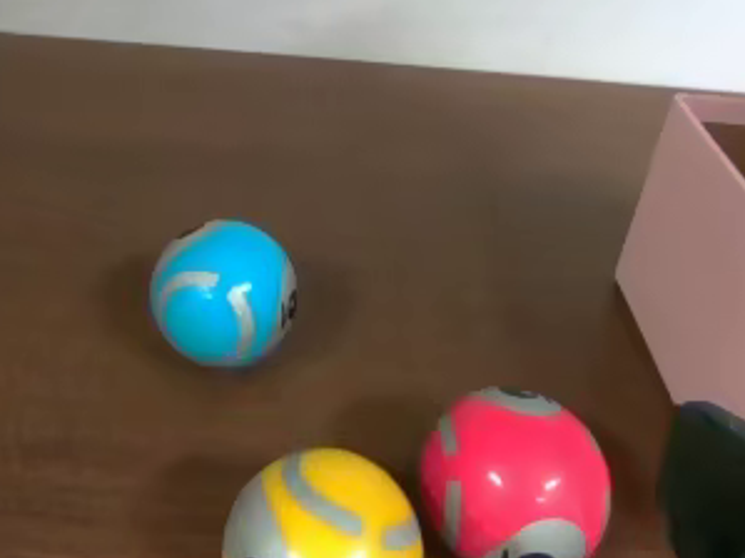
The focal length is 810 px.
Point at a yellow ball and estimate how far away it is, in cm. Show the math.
Location: (322, 551)
Edge pixels: (227, 529), (417, 529)
Size in pixels = 417 - 227 = 190 px
Actual size ≈ 5.5 cm
Distance = focal length × actual size / size in pixels = 810 × 5.5 / 190 = 23.4 cm
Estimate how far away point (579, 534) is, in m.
0.245
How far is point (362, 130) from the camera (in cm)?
53.7
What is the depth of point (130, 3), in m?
0.636
